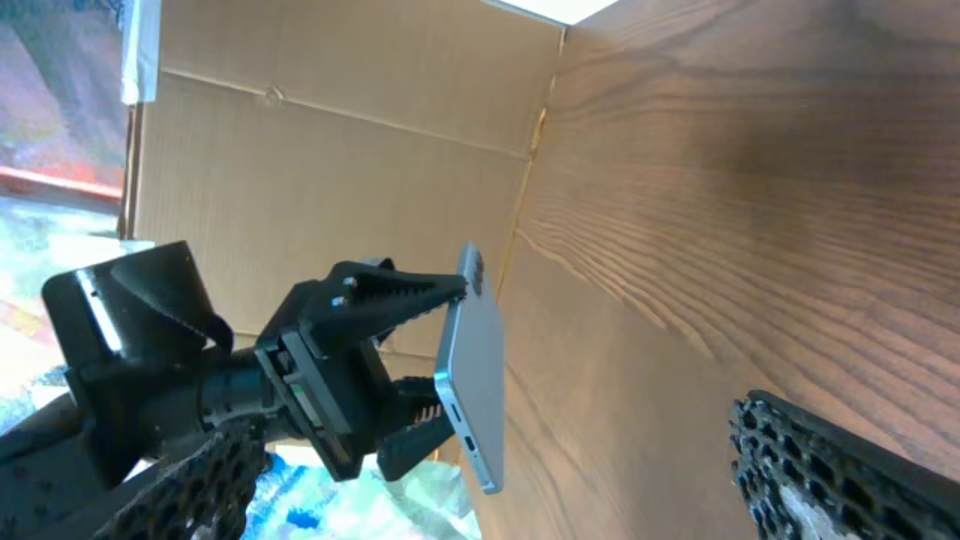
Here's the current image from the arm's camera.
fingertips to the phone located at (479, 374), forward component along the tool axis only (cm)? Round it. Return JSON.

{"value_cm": 12}

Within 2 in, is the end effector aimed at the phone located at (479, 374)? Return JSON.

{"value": false}

